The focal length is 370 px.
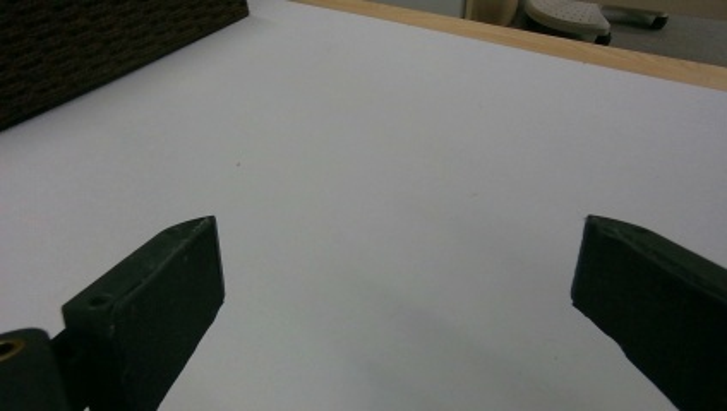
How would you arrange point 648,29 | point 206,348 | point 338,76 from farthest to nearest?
1. point 648,29
2. point 338,76
3. point 206,348

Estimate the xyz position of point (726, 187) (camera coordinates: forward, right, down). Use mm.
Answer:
(242, 237, -11)

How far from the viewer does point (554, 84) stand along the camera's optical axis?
0.339 metres

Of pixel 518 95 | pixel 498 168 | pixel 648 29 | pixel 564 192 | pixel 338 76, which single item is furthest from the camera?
pixel 648 29

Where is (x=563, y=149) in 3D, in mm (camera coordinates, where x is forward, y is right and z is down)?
(278, 150, -41)

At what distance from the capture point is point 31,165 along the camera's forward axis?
12.20 inches

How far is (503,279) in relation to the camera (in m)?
0.207

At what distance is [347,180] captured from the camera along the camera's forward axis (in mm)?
271

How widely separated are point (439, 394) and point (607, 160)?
0.686 ft

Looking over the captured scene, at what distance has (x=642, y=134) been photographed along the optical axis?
0.931 ft

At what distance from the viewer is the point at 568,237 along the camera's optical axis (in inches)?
8.81

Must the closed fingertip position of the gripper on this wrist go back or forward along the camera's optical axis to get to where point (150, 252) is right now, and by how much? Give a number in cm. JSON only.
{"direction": "back", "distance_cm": 3.9}

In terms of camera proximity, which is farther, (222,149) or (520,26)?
(520,26)

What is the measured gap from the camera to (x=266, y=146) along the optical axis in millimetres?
306

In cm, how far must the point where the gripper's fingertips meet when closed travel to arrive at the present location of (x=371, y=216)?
13.4

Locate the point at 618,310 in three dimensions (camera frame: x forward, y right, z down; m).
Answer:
(0.082, 0.056, 0.023)

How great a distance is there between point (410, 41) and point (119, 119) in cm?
31.0

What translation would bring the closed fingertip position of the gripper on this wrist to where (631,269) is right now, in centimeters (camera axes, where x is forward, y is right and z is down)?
(-3.5, 4.8, 0.7)

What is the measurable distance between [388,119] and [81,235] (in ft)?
0.801

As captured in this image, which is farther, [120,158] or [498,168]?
[120,158]

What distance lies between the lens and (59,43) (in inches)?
13.89

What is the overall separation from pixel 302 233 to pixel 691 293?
20.0 centimetres

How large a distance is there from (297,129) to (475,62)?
19.7cm

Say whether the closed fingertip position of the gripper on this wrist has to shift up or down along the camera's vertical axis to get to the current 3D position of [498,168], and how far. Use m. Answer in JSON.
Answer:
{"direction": "up", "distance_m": 0.033}

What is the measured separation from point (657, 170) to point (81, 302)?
1.052 ft

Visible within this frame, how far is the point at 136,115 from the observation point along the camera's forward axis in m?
0.354

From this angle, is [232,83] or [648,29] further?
[648,29]
